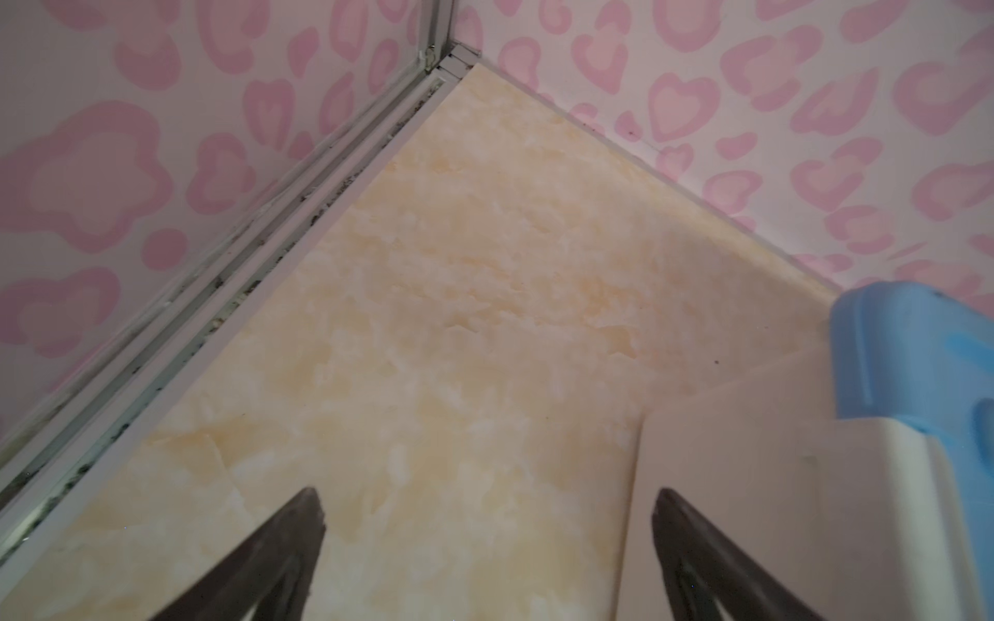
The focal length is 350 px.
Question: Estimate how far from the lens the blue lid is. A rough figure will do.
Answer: roughly 14 cm

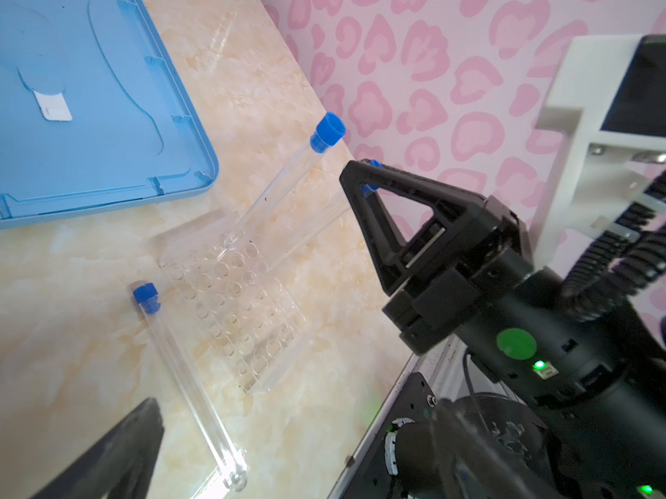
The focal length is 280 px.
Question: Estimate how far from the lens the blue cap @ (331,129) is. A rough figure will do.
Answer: roughly 17 cm

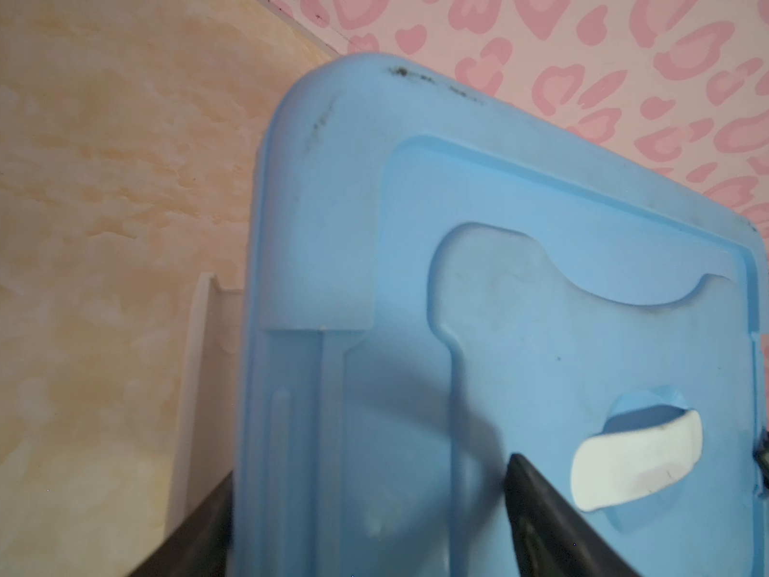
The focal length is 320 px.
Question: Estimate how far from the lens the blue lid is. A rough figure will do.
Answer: roughly 10 cm

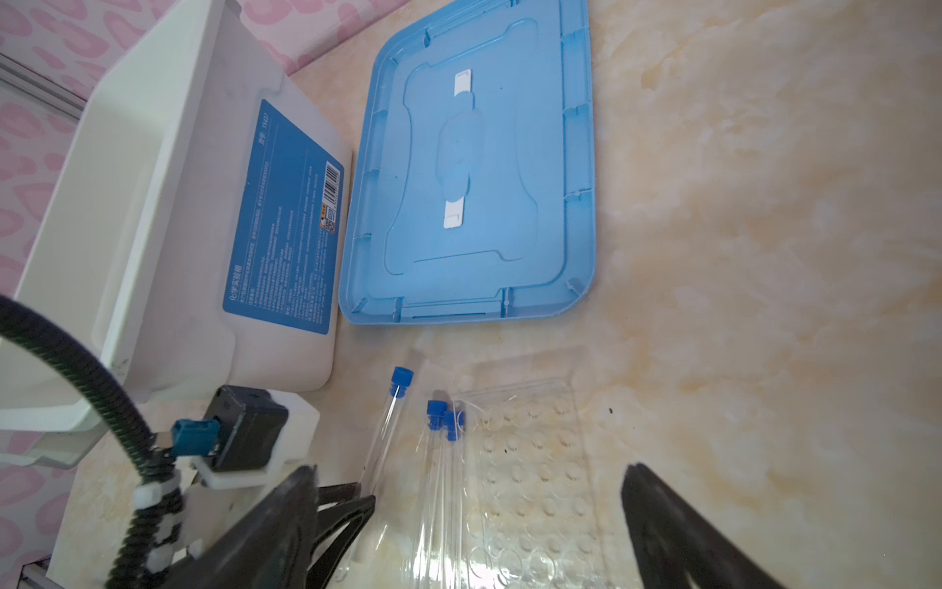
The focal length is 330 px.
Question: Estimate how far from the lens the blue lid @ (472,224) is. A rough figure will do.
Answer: roughly 29 cm

